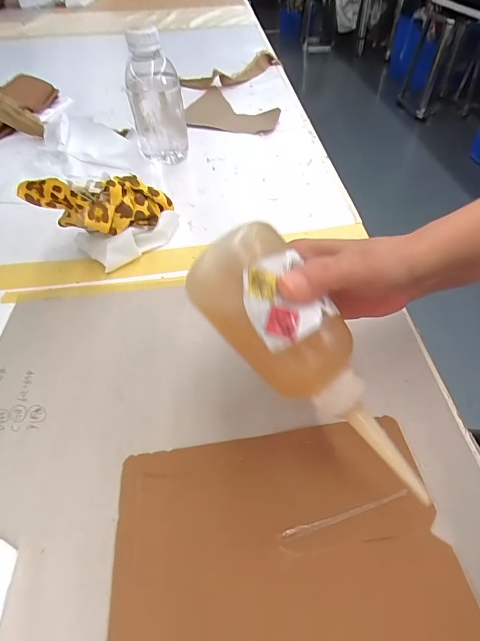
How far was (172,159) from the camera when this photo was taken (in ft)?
1.896

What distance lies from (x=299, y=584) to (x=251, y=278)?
6.72 inches

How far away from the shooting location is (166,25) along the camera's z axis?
4.180 ft

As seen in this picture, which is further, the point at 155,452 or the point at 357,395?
the point at 155,452

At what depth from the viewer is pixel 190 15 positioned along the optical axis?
1204 mm

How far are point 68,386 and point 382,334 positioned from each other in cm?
26.2

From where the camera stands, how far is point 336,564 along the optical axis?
21.8 centimetres

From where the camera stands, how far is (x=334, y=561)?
21.9cm

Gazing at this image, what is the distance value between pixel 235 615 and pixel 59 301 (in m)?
0.300

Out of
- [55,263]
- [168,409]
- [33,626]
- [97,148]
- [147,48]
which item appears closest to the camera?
[33,626]

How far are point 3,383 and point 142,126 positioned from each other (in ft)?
1.268

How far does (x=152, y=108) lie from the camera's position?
49.7 centimetres

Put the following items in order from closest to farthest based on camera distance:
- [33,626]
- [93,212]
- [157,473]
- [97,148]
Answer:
[33,626] < [157,473] < [93,212] < [97,148]

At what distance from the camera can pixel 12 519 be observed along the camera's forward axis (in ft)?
0.791

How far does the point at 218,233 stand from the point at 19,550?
0.342 m

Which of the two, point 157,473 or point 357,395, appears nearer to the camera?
point 357,395

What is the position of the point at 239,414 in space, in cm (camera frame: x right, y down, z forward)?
(-0.1, 6.9, 28.2)

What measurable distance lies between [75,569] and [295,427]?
6.25 inches

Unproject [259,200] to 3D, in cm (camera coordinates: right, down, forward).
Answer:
(2.5, -15.3, 48.7)

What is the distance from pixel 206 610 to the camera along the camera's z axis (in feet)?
0.662

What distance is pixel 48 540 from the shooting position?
0.233m

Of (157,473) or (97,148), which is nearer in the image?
(157,473)

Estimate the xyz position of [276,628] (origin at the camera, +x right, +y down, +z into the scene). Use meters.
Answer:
(0.019, 0.161, 0.201)
